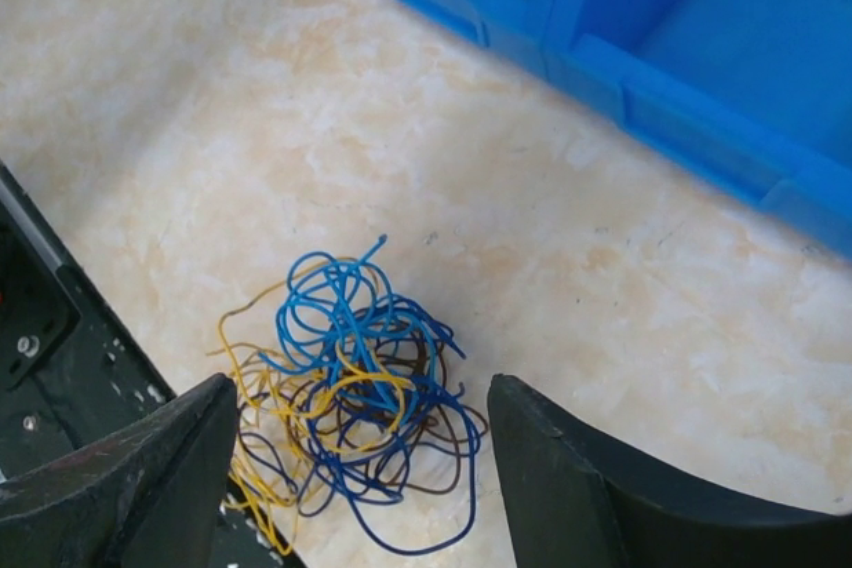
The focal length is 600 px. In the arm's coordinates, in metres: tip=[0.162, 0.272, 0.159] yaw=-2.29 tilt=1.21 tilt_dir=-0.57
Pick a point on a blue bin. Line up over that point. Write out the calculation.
Blue bin: pixel (781, 71)
Spot straight below the gripper: (482, 437)
Offset right in the picture: about 0.149 m
Offset up in the picture: about 0.159 m
Picture right, in the arm's axes = (cos(yaw), sin(yaw)) = (cos(-2.29), sin(-2.29)) = (-0.659, -0.752)
Picture up, in the arm's axes = (-sin(yaw), cos(yaw)) = (0.752, -0.659)
Move = offset right * picture right + offset up * picture up = 0.149 * (-0.659, -0.752) + 0.159 * (0.752, -0.659) = (0.021, -0.217) m
Goal = tip + move = (0.162, 0.272) + (0.021, -0.217) = (0.183, 0.055) m
Distance to move = sqrt(0.021^2 + (-0.217)^2) = 0.218 m
Already lined up (within 0.02 m)? 0.218 >= 0.02, so no
